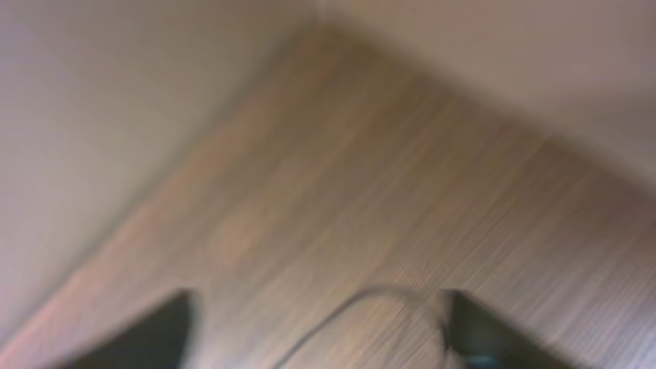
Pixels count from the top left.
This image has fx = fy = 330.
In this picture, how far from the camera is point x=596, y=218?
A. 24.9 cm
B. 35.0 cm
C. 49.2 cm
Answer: B. 35.0 cm
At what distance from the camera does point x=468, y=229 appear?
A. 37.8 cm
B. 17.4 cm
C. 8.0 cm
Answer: A. 37.8 cm
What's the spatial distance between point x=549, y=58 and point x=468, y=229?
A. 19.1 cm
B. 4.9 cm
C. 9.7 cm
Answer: A. 19.1 cm
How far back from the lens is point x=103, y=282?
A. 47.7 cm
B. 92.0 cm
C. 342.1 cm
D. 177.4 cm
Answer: A. 47.7 cm
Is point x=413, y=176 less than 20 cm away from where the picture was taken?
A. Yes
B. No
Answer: B. No
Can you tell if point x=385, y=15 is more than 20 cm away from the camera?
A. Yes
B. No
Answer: A. Yes
